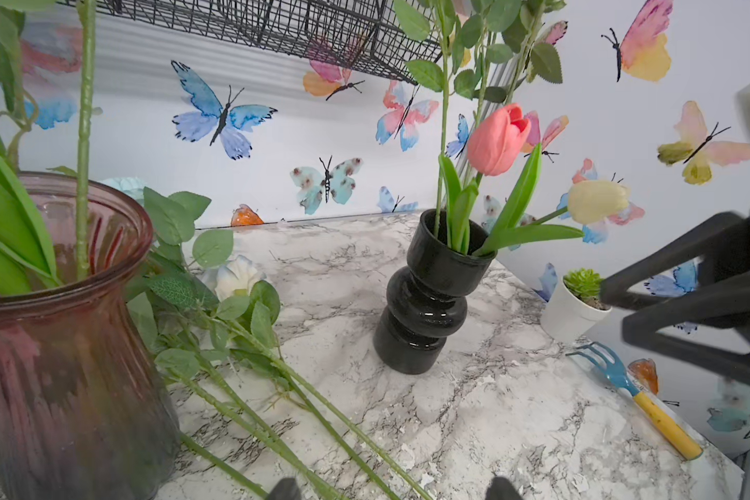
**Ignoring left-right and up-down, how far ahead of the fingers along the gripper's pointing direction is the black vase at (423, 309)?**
288 mm

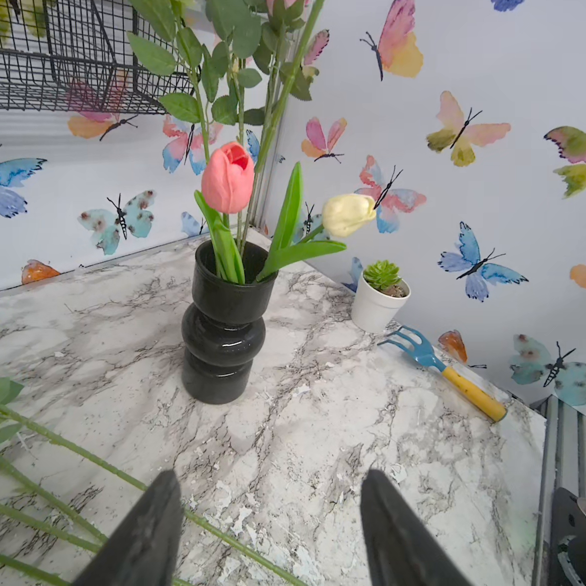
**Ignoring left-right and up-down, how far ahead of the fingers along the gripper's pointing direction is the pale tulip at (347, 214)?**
199 mm

